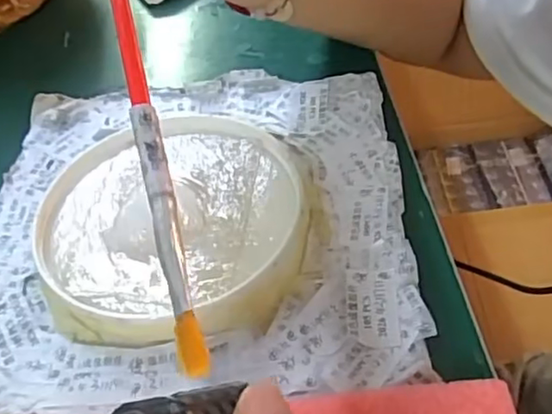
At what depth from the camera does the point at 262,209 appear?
10.99 inches

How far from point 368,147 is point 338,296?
0.302ft

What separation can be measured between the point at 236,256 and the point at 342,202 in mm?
60

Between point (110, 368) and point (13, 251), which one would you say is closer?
point (110, 368)

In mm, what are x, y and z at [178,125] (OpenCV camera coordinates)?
(-50, -42, 320)

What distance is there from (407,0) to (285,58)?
8.0 centimetres

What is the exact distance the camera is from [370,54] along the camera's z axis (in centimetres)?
37.1

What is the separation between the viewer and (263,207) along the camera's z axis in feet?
0.917

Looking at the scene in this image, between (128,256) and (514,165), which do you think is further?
(514,165)

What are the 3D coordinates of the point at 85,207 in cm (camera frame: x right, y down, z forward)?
(-8.8, 0.0, 29.0)

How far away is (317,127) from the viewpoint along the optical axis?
0.324 m

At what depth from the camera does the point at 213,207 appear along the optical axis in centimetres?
28.1

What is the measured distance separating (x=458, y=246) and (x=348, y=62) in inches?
17.85

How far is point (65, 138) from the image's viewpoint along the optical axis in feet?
1.118

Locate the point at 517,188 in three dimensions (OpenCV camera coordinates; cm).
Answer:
(36.5, -2.8, 90.6)

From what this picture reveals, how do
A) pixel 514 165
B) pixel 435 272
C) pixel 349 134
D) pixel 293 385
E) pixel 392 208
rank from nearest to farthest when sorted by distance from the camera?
pixel 293 385 < pixel 435 272 < pixel 392 208 < pixel 349 134 < pixel 514 165

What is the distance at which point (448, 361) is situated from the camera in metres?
0.228

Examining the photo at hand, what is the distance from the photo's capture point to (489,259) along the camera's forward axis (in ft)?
2.444

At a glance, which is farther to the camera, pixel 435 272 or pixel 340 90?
pixel 340 90

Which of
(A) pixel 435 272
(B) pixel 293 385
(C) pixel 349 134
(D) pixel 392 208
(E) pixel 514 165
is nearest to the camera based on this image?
(B) pixel 293 385

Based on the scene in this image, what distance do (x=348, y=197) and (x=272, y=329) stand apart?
7.8cm

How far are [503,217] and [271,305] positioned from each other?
0.600 metres

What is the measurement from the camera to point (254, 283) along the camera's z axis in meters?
0.245
